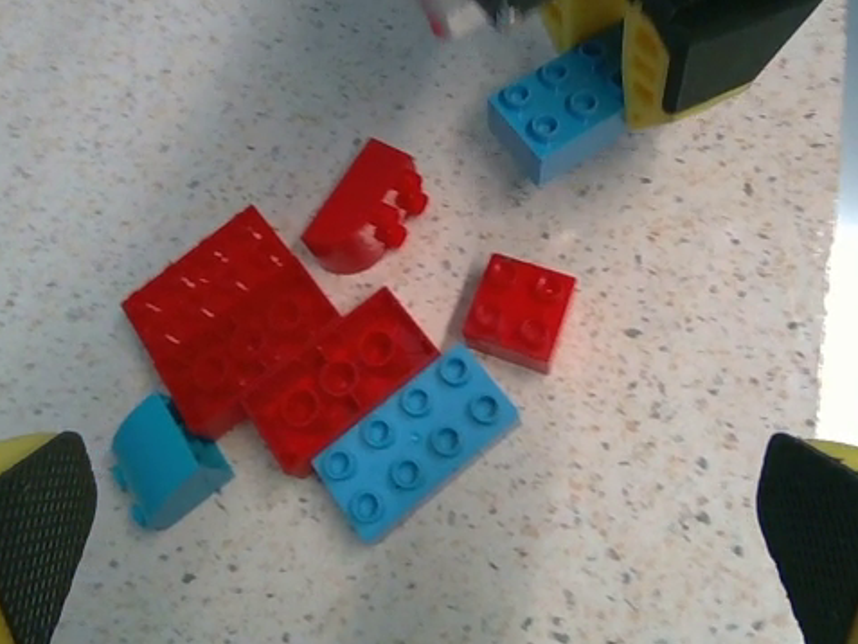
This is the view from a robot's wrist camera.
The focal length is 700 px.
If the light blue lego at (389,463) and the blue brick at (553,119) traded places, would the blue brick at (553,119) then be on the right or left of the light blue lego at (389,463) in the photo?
Left

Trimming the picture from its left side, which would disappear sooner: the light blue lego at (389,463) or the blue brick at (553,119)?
The light blue lego

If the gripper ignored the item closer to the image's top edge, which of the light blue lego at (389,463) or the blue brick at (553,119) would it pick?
The light blue lego

